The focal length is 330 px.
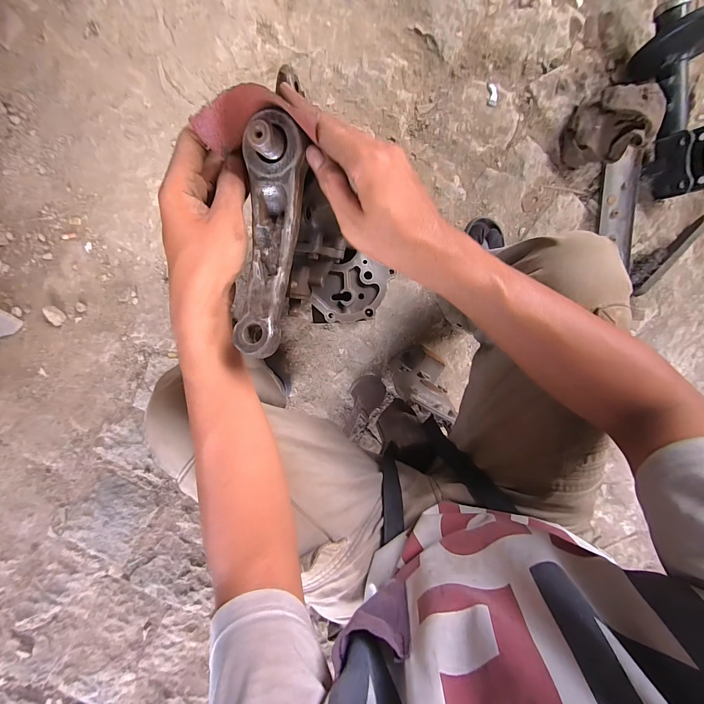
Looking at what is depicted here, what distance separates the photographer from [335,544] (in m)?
0.352

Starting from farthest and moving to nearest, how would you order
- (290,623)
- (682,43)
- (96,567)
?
(96,567)
(682,43)
(290,623)

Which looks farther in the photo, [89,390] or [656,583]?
[89,390]

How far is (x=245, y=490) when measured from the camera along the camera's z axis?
26.9cm

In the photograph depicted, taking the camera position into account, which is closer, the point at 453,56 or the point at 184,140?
the point at 184,140

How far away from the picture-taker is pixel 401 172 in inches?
8.92

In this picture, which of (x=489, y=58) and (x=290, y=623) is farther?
(x=489, y=58)

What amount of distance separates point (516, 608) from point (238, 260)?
331 millimetres

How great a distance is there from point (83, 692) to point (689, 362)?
69.81 inches

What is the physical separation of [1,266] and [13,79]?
1.252 feet

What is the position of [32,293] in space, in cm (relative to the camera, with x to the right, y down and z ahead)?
(-73.2, -13.4, 75.3)

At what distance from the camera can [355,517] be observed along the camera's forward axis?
383mm

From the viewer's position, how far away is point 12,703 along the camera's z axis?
82.9cm

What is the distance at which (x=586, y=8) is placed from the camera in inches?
28.03

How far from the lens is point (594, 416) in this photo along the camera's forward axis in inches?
11.09

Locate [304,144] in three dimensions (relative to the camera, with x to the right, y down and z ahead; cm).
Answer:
(-3.4, -14.8, 23.5)

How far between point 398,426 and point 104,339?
708mm

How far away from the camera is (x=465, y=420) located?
43.6 cm

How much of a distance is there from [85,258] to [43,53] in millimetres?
403

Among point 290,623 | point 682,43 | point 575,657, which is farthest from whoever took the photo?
point 682,43

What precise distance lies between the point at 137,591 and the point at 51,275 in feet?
2.614

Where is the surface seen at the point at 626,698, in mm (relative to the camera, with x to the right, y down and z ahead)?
(142, 179, 170)

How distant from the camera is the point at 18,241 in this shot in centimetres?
73.1
